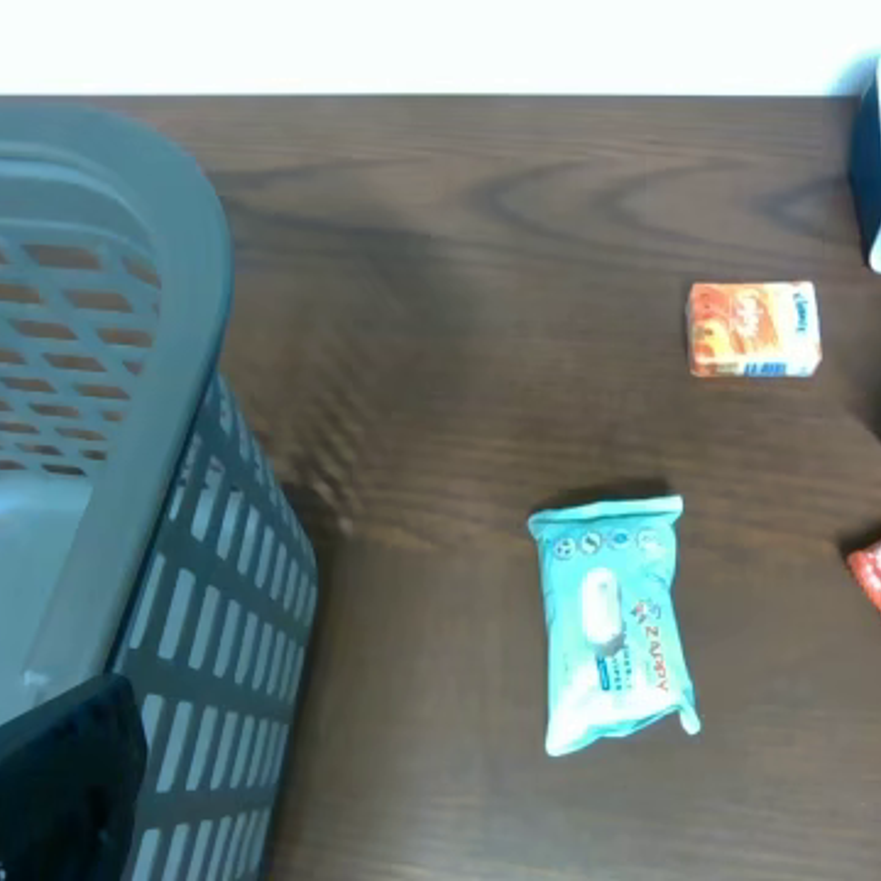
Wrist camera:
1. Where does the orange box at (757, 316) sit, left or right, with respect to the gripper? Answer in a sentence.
To line up with the orange box at (757, 316), the gripper must shift right.
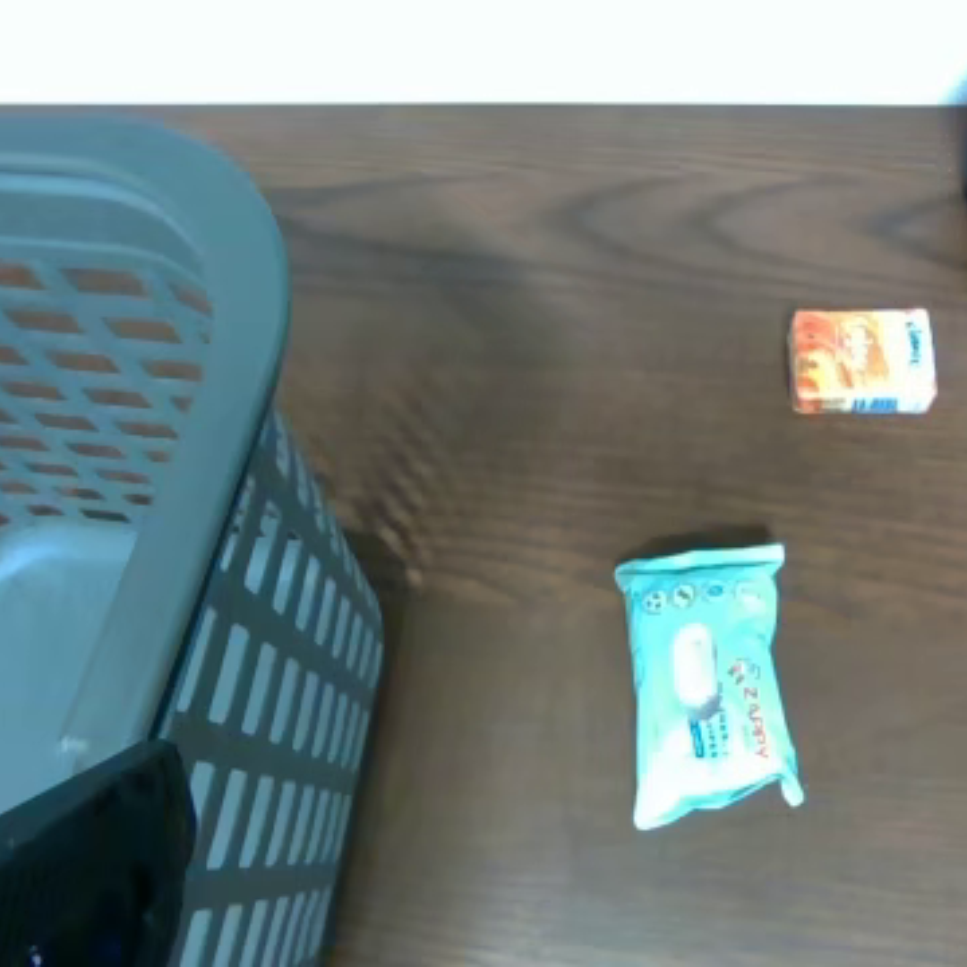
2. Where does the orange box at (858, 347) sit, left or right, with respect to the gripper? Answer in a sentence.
To line up with the orange box at (858, 347), the gripper must shift right.
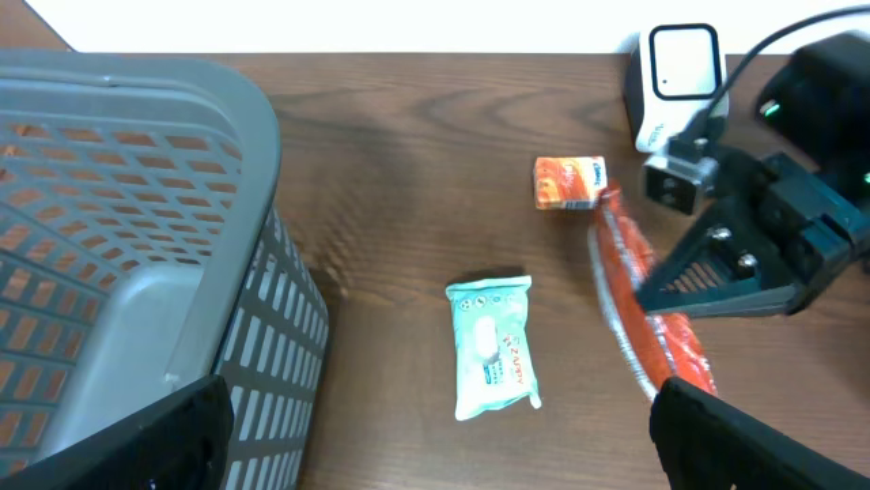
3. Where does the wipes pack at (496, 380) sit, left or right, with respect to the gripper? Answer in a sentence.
To line up with the wipes pack at (496, 380), the gripper must shift right.
